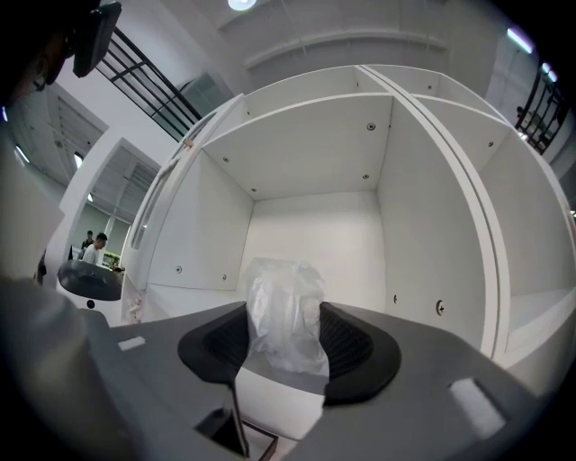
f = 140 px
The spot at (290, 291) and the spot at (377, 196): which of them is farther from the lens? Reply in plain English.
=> Probably the spot at (377, 196).
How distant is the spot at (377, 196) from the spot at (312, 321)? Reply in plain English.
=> My estimate is 35.3 centimetres.
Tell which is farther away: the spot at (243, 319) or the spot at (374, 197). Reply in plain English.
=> Farther: the spot at (374, 197)
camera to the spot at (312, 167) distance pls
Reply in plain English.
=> Looks like 29.5 centimetres.
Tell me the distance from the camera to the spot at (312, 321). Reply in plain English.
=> Estimated at 8.5 centimetres.
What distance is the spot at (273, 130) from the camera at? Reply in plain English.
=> That's 22.0 centimetres.
